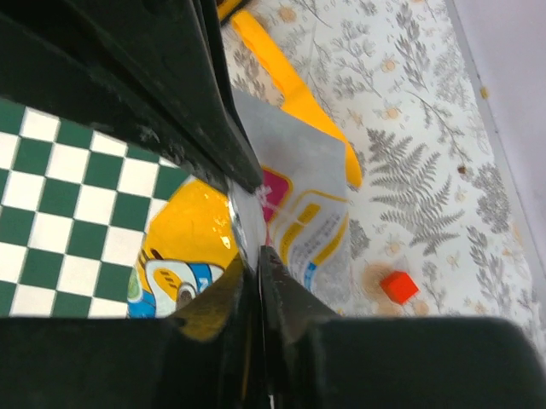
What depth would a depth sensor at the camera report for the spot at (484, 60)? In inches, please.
17.8
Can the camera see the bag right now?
Yes.
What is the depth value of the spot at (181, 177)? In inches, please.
15.5
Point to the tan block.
No tan block in view.
